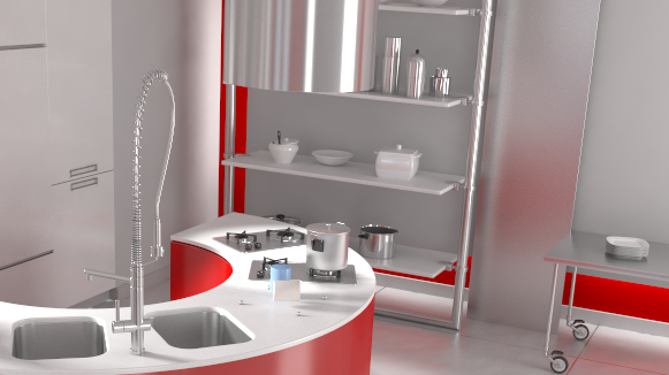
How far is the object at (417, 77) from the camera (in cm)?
597.2
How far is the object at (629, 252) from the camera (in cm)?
575.4
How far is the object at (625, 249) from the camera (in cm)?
574.8
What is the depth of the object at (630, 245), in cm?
574.1
